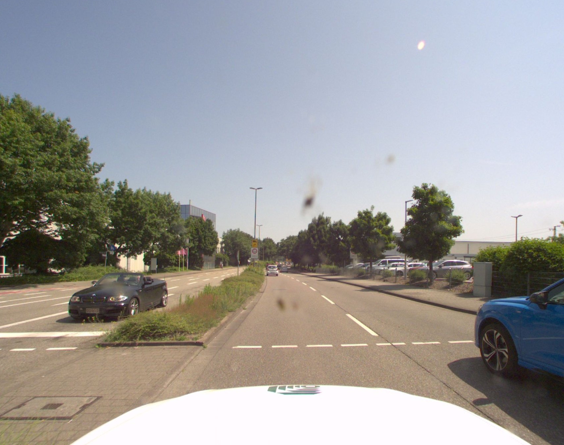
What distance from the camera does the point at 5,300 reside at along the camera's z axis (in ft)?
48.8

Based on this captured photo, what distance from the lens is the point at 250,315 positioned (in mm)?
9612

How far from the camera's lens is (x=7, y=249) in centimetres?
3168

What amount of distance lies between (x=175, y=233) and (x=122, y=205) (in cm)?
1374

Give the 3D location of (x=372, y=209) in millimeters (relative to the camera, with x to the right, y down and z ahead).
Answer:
(9404, -1206, 33285)

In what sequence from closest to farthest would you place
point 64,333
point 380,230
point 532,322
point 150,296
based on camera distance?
point 532,322, point 64,333, point 150,296, point 380,230

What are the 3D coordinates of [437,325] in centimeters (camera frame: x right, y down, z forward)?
(386, 251, 759)

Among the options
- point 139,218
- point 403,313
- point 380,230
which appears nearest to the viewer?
point 403,313

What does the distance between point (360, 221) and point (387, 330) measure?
2853 centimetres

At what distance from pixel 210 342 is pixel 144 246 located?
46565mm

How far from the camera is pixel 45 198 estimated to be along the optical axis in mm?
24969

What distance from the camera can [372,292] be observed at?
1712 centimetres

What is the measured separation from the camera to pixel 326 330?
7280 millimetres

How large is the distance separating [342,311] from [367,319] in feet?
5.62

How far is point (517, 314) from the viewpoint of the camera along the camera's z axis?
3.81m

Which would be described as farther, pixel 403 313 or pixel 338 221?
pixel 338 221

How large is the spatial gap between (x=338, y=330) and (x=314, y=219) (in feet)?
197

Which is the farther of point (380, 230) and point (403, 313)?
point (380, 230)

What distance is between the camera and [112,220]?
41033 mm

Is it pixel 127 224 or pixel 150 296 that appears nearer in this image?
pixel 150 296

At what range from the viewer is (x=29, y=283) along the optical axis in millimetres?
27561

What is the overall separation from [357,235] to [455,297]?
776 inches

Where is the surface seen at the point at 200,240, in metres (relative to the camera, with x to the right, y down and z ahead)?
(-18.08, 4.03, 72.64)
